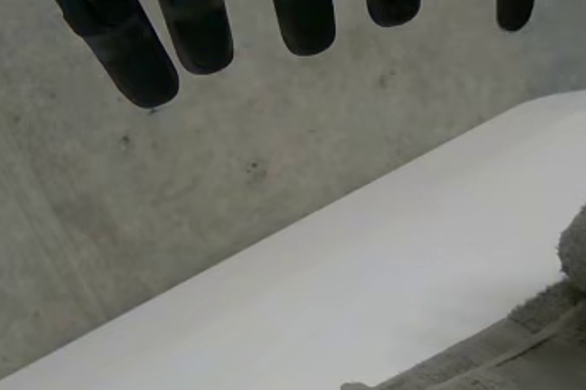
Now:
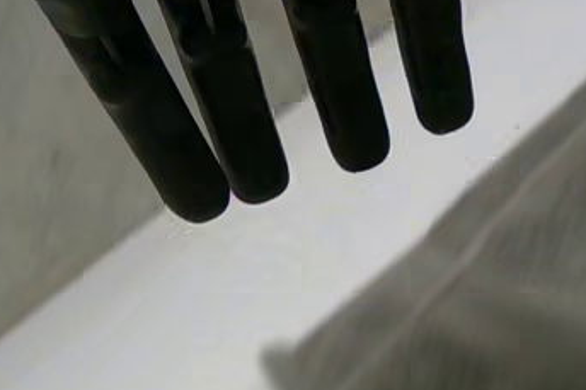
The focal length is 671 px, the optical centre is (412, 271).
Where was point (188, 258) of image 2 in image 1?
out of view
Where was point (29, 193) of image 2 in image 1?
out of view
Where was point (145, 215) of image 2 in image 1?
out of view
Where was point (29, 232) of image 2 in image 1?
out of view
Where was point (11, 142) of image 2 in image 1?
out of view
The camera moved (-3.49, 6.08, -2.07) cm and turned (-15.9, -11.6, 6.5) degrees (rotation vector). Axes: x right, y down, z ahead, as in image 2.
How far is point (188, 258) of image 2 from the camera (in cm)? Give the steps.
In image 1: out of view, so can't triangulate
Estimated depth ≈ 51.2 cm
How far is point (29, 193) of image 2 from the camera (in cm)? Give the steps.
In image 1: out of view, so can't triangulate
Estimated depth ≈ 62.5 cm
